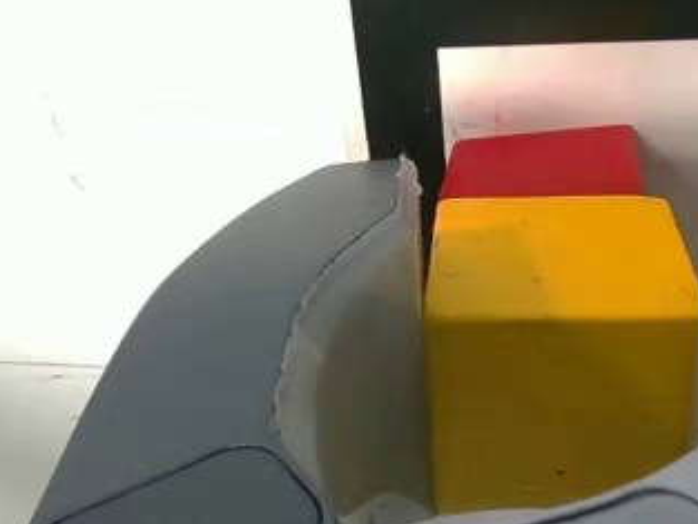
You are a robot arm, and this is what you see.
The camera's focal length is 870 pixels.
The range from the camera to pixel column 496, row 400 is 0.12 metres.
The distance between the lens and the yellow cube located at column 563, row 348 is 0.12 metres.
The distance separating the red cube located at column 540, row 166 and pixel column 496, row 400 is roughly 0.07 metres.
In camera coordinates, the red cube located at column 540, row 166 has a depth of 0.18 metres.
When pixel column 230, row 121 and pixel column 565, row 464 are compared by camera distance, the farther is pixel column 230, row 121.
The range from the camera to pixel column 210, row 146 is 0.21 metres.
Comparing pixel column 81, row 241 with pixel column 304, row 76, the object at greater depth is pixel column 81, row 241.
Pixel column 284, row 119 appears at a camera distance of 0.21 metres.
